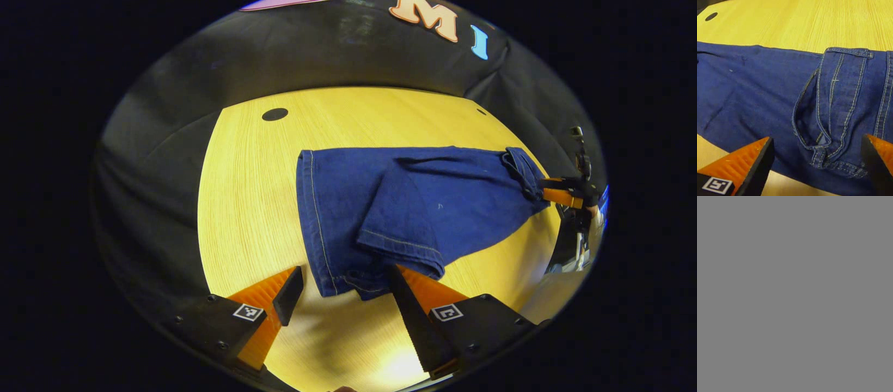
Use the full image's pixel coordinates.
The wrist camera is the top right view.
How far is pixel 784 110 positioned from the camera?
0.223 meters

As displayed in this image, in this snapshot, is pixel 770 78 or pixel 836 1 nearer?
pixel 770 78

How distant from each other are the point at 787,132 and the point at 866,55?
15.5 cm

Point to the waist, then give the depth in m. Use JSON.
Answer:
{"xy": [836, 151], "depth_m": 0.167}

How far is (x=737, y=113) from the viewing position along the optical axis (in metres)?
0.244

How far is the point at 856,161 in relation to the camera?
15.6 centimetres

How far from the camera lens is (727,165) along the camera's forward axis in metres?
0.101

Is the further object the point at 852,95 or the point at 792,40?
the point at 792,40

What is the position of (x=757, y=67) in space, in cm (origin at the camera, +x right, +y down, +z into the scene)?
(-6.4, -5.5, 28.3)

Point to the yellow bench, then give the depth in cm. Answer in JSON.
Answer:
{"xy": [848, 16], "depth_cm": 33.4}

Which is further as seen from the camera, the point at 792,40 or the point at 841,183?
the point at 792,40

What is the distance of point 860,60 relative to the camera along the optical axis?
0.705 ft

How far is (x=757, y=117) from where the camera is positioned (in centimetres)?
23.0

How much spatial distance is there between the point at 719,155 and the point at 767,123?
3.54 inches

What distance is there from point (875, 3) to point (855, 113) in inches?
14.14

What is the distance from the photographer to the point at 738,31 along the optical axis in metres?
0.406

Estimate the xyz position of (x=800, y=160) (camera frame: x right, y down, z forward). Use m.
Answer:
(0.004, 0.079, 0.182)

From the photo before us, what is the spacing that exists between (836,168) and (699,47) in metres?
0.400

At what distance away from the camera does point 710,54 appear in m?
0.347
